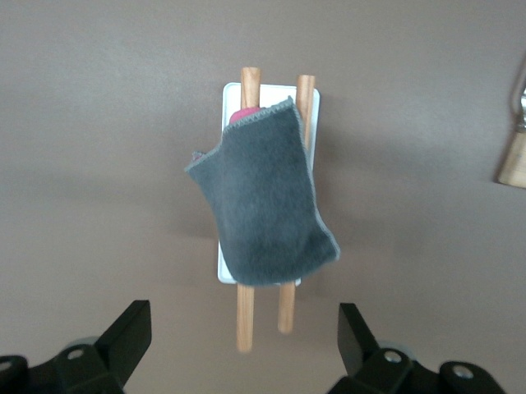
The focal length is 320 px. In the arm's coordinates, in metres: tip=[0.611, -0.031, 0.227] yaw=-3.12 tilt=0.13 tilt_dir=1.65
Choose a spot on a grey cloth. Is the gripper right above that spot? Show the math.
Grey cloth: at (255, 178)
Where the gripper would land: (251, 250)
Gap right in the image ≈ 0.004 m
Gap up in the image ≈ 0.060 m
Image right, in the arm's axes = (cos(yaw), sin(yaw)) = (cos(-3.12), sin(-3.12)) = (-1.000, -0.022)
Image up, in the arm's axes = (-sin(yaw), cos(yaw)) = (0.022, -1.000)
Move = gap right · image right + gap up · image up = 0.004 · (-1.000, -0.022) + 0.060 · (0.022, -1.000) = (-0.003, -0.060) m
New position = tip + move = (0.611, -0.031) + (-0.003, -0.060) = (0.608, -0.091) m
Length of the move = √((-0.003)² + (-0.060)²) = 0.060 m
Lined up (within 0.02 m)? 0.060 ≥ 0.02, so no
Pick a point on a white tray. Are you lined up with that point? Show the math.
White tray: at (273, 94)
Where the gripper would land: (251, 250)
Gap right in the image ≈ 0.023 m
Gap up in the image ≈ 0.134 m
Image right, in the arm's axes = (cos(yaw), sin(yaw)) = (cos(-3.12), sin(-3.12)) = (-1.000, -0.022)
Image up, in the arm's axes = (-sin(yaw), cos(yaw)) = (0.022, -1.000)
Move = gap right · image right + gap up · image up = 0.023 · (-1.000, -0.022) + 0.134 · (0.022, -1.000) = (-0.020, -0.135) m
New position = tip + move = (0.611, -0.031) + (-0.020, -0.135) = (0.591, -0.166) m
Length of the move = √((-0.020)² + (-0.135)²) = 0.136 m
Lined up (within 0.02 m)? 0.136 ≥ 0.02, so no
